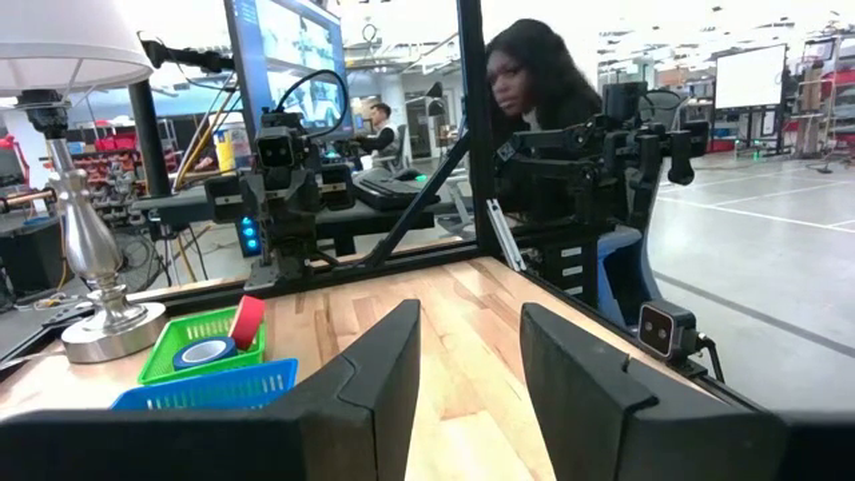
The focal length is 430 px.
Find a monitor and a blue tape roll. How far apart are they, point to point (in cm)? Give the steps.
Monitor: at (750, 72), depth ≈ 344.4 cm
Blue tape roll: at (209, 349), depth ≈ 47.3 cm
Gap in the image plane ≈ 318.7 cm
Depth gap = 344.4 − 47.3 = 297.1 cm
Total distance = √(gap in the image plane² + depth gap²) = √(318.7² + 297.1²) = 435.7 cm
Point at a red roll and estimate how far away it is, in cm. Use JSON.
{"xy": [250, 307], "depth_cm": 50.9}
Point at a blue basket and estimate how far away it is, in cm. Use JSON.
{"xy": [247, 388], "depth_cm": 39.3}
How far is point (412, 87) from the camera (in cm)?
372.6
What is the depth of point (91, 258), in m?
0.549
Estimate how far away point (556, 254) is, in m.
0.802
